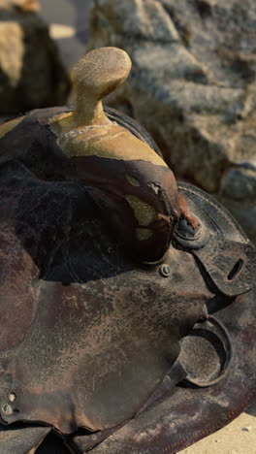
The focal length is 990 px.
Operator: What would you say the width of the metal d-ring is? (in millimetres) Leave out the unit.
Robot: 78
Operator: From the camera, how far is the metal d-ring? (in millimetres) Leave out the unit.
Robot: 1188
